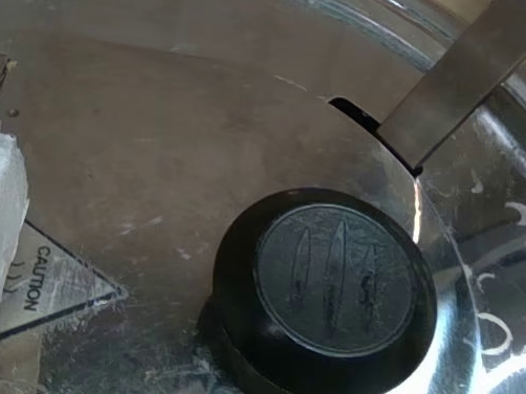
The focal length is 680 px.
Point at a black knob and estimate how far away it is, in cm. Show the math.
Location: (316, 324)
Opposite edges: (214, 277), (432, 332)
Apparent size = √((432 - 214)² + (332 - 277)²) = 225 px
Actual size ≈ 4.5 cm
Depth = focal length · actual size / apparent size = 680 · 4.5 / 225 = 13.6 cm
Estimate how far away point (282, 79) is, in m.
0.196
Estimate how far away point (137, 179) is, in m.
0.171
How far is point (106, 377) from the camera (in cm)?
14.3
